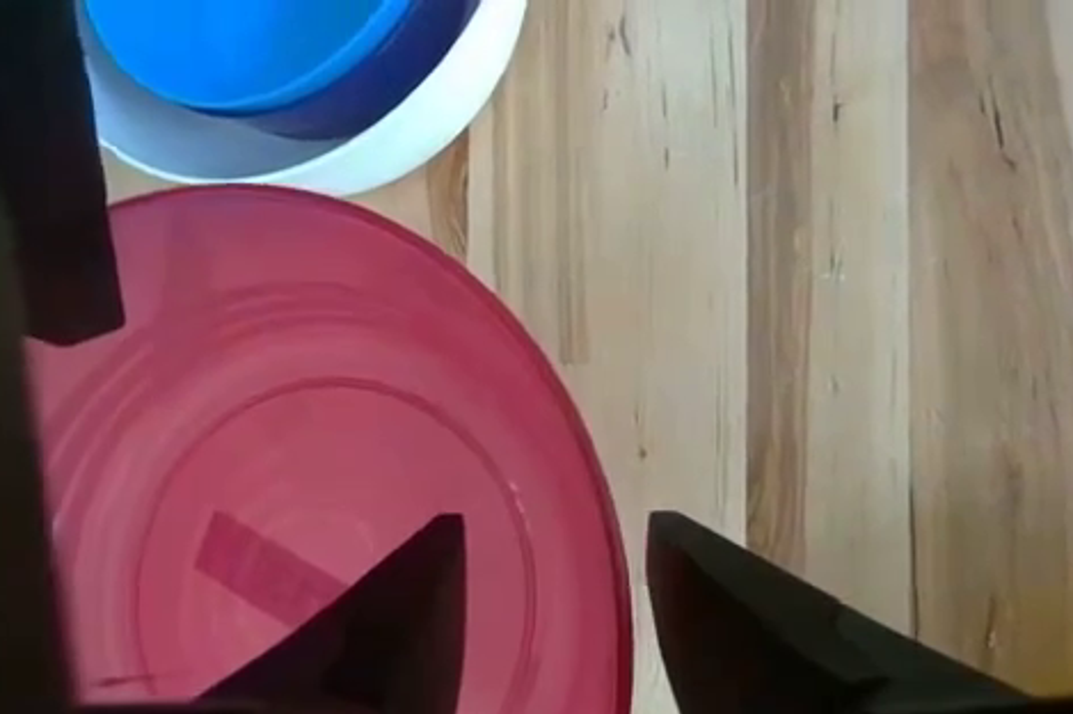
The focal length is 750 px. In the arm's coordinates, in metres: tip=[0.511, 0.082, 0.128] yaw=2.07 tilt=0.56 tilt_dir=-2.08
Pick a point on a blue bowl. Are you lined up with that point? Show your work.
Blue bowl: pixel (303, 67)
Spot straight below the gripper: (669, 518)
Gap right in the picture ≈ -0.086 m
Gap up in the picture ≈ 0.120 m
Picture right, in the arm's axes = (cos(yaw), sin(yaw)) = (cos(2.07), sin(2.07)) = (-0.479, 0.878)
Picture up, in the arm's axes = (-sin(yaw), cos(yaw)) = (-0.878, -0.479)
Move = gap right × picture right + gap up × picture up = -0.086 × (-0.479, 0.878) + 0.120 × (-0.878, -0.479) = (-0.064, -0.133) m
Target = tip + move = (0.511, 0.082) + (-0.064, -0.133) = (0.447, -0.051) m
Distance to move = √((-0.064)² + (-0.133)²) = 0.148 m
Lined up (within 0.02 m)? 0.148 ≥ 0.02, so no
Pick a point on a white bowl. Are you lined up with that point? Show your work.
White bowl: pixel (191, 147)
Spot straight below the gripper: (669, 518)
Gap right in the picture ≈ -0.130 m
Gap up in the picture ≈ 0.108 m
Picture right, in the arm's axes = (cos(yaw), sin(yaw)) = (cos(2.07), sin(2.07)) = (-0.479, 0.878)
Picture up, in the arm's axes = (-sin(yaw), cos(yaw)) = (-0.878, -0.479)
Move = gap right × picture right + gap up × picture up = -0.130 × (-0.479, 0.878) + 0.108 × (-0.878, -0.479) = (-0.033, -0.166) m
Target = tip + move = (0.511, 0.082) + (-0.033, -0.166) = (0.478, -0.084) m
Distance to move = √((-0.033)² + (-0.166)²) = 0.169 m
Lined up (within 0.02 m)? 0.169 ≥ 0.02, so no
